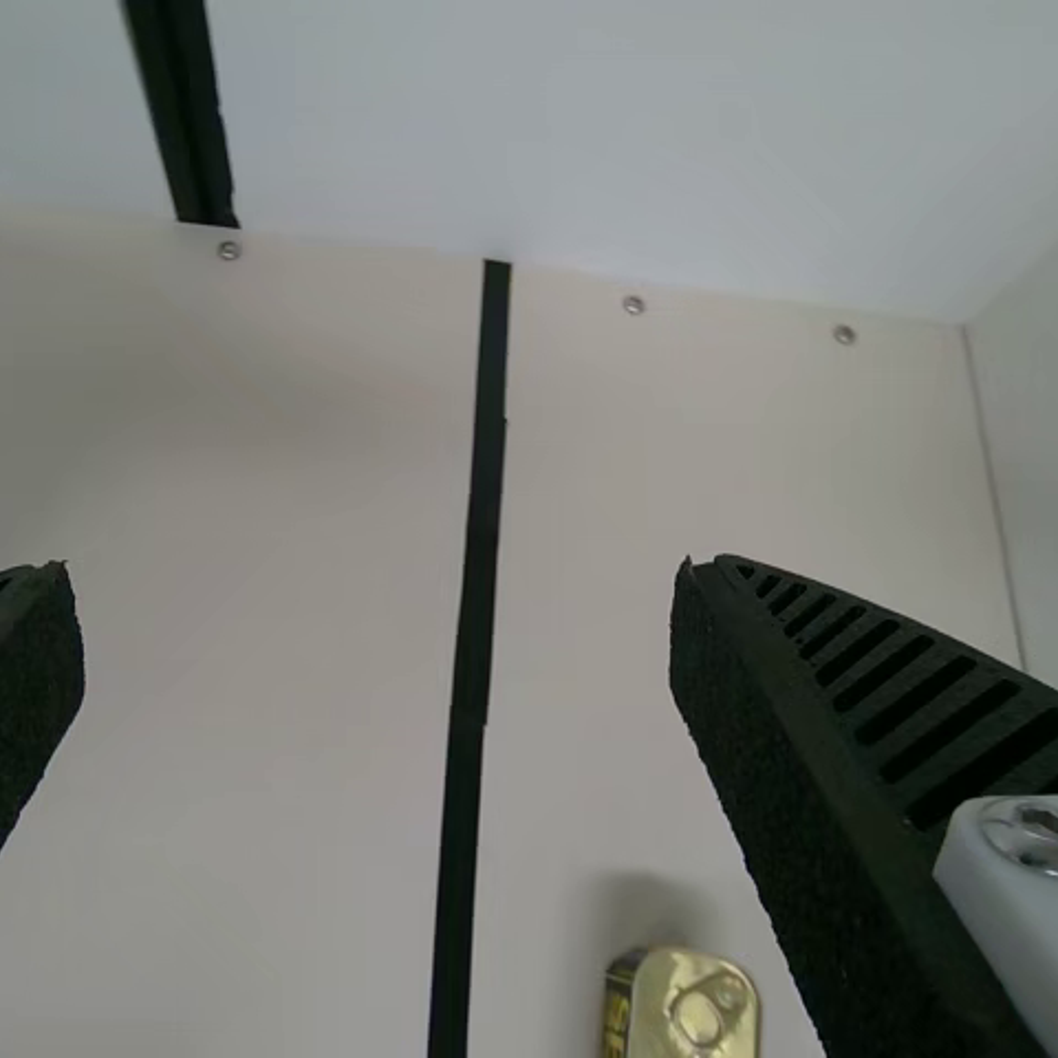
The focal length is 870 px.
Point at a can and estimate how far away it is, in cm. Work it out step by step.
Location: (673, 1001)
Edges: (605, 1002), (757, 1002)
Span in pixels = 757 − 605 = 152 px
Physical span ≈ 6.4 cm
Distance from the camera = focal length × physical span ÷ span in pixels = 870 × 6.4 ÷ 152 = 36.6 cm
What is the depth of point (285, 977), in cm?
38.8
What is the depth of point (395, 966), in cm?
39.5
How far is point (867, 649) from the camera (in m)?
0.09
